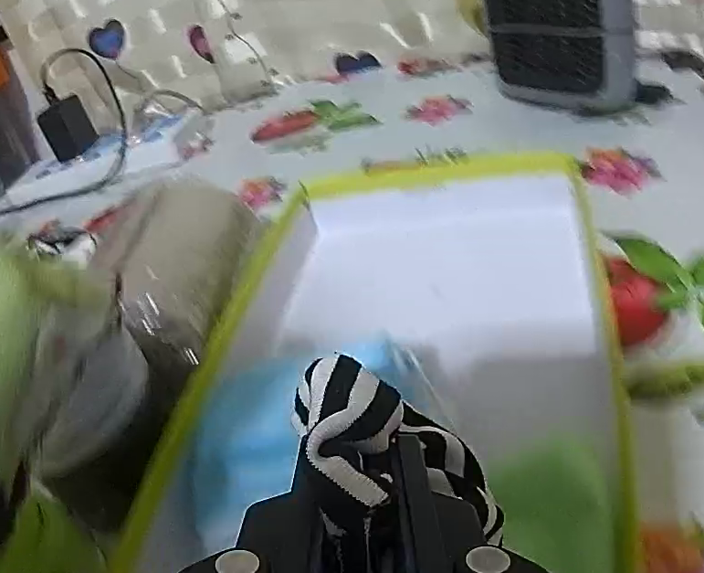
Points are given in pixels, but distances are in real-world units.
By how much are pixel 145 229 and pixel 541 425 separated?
19.5 centimetres

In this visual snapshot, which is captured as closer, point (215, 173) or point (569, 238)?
point (569, 238)

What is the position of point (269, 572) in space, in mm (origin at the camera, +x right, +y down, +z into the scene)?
(-12, 42, 74)

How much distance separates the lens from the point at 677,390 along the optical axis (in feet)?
0.60

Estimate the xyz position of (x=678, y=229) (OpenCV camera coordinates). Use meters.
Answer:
(0.166, -0.031, 0.251)

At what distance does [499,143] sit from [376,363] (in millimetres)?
251

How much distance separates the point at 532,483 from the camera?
5.65 inches

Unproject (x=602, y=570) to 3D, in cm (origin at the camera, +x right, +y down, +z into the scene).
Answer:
(6.6, 7.4, 12.3)

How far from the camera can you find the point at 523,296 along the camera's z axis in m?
0.24

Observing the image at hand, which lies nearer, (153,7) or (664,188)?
(664,188)

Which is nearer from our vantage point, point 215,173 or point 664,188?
point 664,188

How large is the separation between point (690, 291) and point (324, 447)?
7.66 inches

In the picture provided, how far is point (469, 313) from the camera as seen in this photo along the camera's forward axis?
0.24m

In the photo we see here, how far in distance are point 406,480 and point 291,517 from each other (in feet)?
0.07

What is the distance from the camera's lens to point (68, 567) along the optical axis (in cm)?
16.6

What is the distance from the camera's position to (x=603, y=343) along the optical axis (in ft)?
0.61

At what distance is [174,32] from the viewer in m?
0.56

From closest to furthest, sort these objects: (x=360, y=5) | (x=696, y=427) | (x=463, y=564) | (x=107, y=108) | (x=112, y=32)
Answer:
(x=463, y=564) → (x=696, y=427) → (x=360, y=5) → (x=112, y=32) → (x=107, y=108)

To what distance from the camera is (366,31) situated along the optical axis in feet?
1.72

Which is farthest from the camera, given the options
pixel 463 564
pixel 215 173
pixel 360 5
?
pixel 360 5

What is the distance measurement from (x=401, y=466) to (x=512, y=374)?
120mm

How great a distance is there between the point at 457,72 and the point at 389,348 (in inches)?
15.87

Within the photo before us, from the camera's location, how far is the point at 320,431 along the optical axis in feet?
0.36
